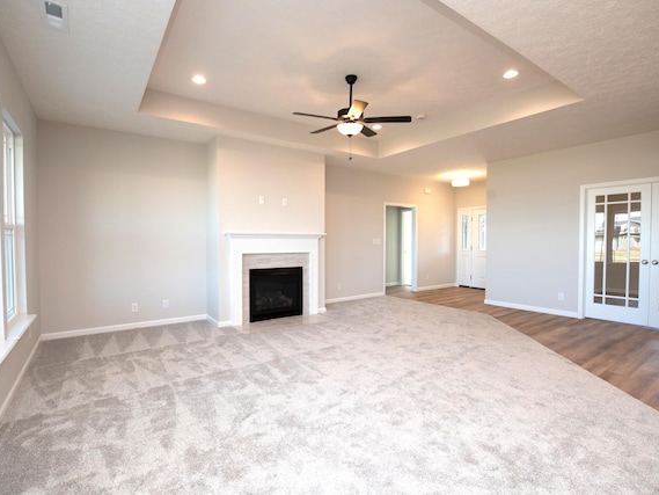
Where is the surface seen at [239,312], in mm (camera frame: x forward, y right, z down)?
(5012, -1328, 951)

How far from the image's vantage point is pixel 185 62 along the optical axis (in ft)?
11.5

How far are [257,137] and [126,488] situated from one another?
170 inches

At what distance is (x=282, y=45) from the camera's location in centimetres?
322

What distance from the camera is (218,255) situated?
4.90 metres

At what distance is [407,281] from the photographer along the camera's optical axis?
942 centimetres

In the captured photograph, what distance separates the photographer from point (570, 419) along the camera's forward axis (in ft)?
7.91

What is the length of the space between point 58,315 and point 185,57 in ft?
11.6

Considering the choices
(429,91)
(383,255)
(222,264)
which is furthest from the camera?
(383,255)

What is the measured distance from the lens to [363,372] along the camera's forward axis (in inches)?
126

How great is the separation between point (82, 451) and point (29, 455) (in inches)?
11.5

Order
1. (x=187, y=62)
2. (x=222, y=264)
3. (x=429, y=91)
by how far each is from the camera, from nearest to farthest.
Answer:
(x=187, y=62)
(x=429, y=91)
(x=222, y=264)

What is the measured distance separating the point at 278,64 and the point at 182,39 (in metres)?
0.93

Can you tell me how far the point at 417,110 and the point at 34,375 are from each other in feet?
17.4

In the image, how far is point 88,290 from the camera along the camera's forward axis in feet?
14.7

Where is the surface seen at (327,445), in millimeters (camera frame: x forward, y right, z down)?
(2086, -15, 1206)

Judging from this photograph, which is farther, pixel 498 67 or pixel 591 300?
pixel 591 300

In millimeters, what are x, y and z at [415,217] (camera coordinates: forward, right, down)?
(8245, 2054, -725)

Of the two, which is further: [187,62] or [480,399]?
[187,62]

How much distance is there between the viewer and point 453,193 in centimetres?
912

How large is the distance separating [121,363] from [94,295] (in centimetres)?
159

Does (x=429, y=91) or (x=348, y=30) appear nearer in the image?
(x=348, y=30)

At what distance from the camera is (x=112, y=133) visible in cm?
463
